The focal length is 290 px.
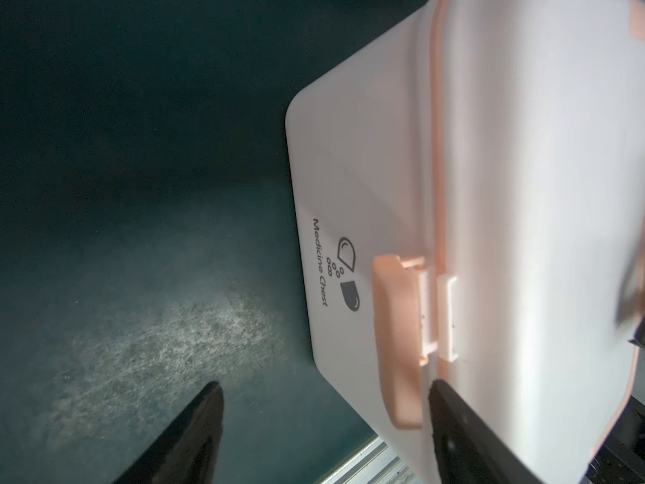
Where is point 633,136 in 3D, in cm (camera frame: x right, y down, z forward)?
(13.5, -4.3, 12.2)

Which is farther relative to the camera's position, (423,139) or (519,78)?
(423,139)

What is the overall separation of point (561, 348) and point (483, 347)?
36mm

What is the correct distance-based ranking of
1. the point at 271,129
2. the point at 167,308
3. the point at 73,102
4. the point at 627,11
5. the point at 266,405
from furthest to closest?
1. the point at 266,405
2. the point at 271,129
3. the point at 167,308
4. the point at 73,102
5. the point at 627,11

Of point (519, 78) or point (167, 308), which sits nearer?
point (519, 78)

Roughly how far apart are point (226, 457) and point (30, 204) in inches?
7.28

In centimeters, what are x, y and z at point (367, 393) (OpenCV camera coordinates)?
(2.8, 8.7, 17.7)

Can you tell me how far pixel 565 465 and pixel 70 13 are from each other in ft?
1.009

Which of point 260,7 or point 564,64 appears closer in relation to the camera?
point 564,64

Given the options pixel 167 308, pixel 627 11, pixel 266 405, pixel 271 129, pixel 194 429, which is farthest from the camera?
pixel 266 405

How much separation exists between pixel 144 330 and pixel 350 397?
136 mm

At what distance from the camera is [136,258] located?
0.161 meters

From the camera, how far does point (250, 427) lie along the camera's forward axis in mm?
209

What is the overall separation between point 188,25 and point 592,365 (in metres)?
0.266

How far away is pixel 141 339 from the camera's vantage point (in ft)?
0.546

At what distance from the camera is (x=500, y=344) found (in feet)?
0.341

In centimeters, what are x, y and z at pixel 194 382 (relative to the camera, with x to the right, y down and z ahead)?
(-8.2, 8.4, 18.5)

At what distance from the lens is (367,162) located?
0.136m

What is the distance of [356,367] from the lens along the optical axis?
0.182 meters

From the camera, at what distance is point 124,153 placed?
5.99 inches

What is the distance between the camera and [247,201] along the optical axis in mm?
189

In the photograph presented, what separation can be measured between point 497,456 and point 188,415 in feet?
0.252

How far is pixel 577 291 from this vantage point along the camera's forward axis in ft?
0.375
